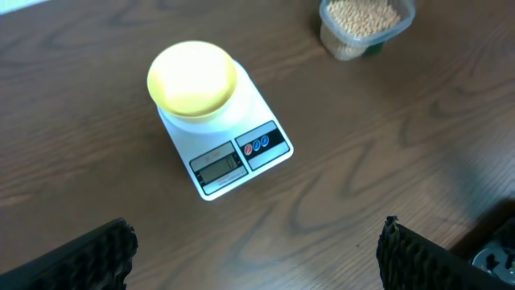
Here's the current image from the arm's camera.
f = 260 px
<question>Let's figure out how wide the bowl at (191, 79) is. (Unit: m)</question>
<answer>Close to 0.113 metres.</answer>
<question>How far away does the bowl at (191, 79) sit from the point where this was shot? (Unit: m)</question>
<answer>Around 0.390 metres.</answer>
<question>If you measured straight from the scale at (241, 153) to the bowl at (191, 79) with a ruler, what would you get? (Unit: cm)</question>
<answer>Around 13.4 centimetres, point to point.</answer>
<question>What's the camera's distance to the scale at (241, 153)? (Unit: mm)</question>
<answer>Depth: 380 millimetres.</answer>
